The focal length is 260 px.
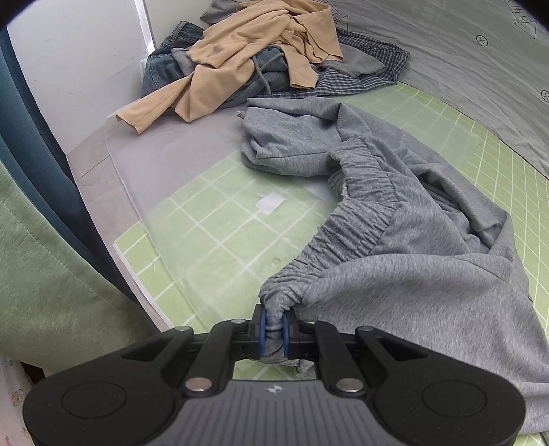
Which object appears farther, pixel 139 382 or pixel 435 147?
pixel 435 147

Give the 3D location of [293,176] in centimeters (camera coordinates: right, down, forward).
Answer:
(2.2, -8.5, 28.7)

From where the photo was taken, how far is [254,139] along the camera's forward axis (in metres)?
0.296

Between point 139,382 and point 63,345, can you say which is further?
point 63,345

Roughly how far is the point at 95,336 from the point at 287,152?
12.00 inches

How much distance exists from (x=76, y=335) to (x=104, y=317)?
4.8 centimetres

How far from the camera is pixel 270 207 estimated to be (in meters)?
0.264

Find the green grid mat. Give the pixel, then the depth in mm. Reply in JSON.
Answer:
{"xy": [219, 226], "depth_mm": 254}

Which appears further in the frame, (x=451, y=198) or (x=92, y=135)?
(x=92, y=135)

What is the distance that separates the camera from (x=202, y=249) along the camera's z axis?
0.787 ft

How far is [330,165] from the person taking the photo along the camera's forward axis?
0.866 feet

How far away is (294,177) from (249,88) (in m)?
0.210

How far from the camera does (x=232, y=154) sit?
314 mm

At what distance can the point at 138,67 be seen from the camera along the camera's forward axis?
1.254ft

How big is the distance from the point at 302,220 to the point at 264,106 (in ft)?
0.691

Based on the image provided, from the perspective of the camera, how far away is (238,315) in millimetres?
205

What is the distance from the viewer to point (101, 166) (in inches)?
13.05

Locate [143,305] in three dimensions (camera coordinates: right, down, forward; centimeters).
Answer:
(-12.0, 5.2, 21.1)
